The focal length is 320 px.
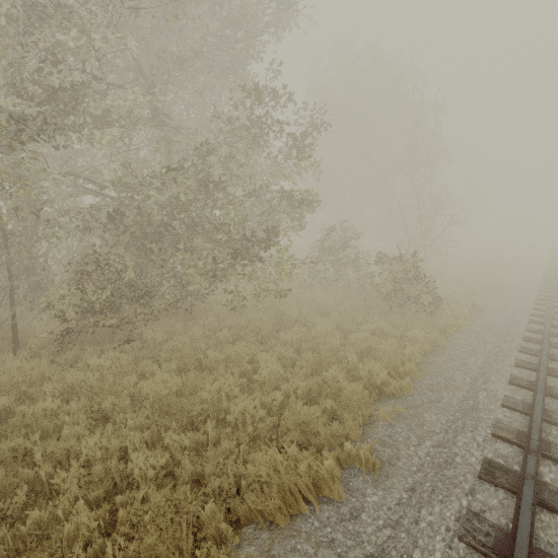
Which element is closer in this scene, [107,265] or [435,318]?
[107,265]

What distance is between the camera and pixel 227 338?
29.4 ft

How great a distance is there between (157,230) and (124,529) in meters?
7.05

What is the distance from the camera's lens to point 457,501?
11.6ft

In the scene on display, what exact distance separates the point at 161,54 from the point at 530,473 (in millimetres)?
12634

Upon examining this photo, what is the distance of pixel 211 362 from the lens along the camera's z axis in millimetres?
7749

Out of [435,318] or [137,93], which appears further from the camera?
[435,318]

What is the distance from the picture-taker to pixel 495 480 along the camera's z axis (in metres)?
3.76

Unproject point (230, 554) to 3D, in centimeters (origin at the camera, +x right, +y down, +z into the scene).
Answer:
(-48, 279, 340)

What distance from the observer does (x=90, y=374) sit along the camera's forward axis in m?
6.19

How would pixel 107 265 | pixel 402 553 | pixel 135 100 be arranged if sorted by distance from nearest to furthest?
pixel 402 553 → pixel 135 100 → pixel 107 265

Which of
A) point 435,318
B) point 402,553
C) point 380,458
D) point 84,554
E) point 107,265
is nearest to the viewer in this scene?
point 402,553

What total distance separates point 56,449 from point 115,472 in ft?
3.05

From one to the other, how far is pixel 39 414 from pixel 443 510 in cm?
558

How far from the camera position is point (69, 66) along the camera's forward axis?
6.61 metres

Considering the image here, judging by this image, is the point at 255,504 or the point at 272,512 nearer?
the point at 272,512

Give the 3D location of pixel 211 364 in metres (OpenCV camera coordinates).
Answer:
(-1.56, 2.00, 7.74)

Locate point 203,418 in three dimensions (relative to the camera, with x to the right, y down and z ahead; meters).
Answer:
(-1.23, 2.28, 5.47)

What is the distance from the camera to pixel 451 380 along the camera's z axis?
6.42m

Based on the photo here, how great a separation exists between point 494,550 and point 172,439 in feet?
14.4

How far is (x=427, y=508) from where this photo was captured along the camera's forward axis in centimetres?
351

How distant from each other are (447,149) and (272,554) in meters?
31.3
